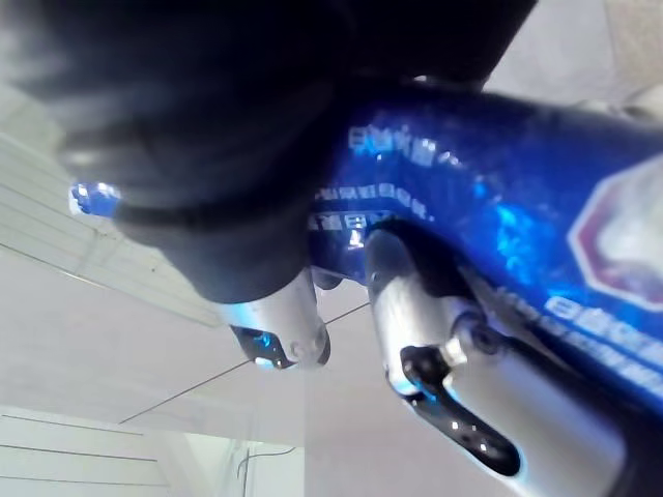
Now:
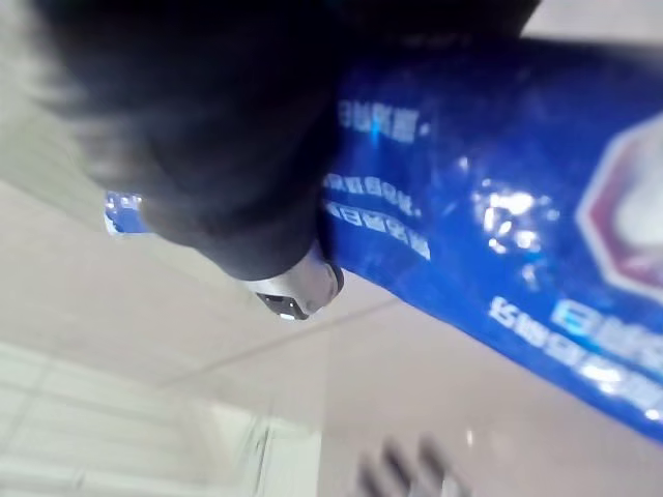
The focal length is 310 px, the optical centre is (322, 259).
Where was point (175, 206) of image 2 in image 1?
on the gripper
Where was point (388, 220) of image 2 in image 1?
moved
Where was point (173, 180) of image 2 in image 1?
on the gripper
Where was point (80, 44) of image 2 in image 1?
on the gripper
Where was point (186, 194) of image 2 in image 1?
on the gripper
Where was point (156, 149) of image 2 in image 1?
on the gripper
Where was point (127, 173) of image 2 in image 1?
on the gripper
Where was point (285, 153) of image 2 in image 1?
on the gripper
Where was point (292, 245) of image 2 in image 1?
on the gripper
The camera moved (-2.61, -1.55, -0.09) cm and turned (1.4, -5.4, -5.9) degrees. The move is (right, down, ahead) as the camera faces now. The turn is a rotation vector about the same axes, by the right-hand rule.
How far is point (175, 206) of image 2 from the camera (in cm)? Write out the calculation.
Same point in image 1: it moves with the camera, so can't triangulate
Estimated depth ≈ 6.7 cm
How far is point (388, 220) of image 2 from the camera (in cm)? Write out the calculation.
Same point in image 1: it moved, so can't triangulate
Estimated depth ≈ 7.4 cm
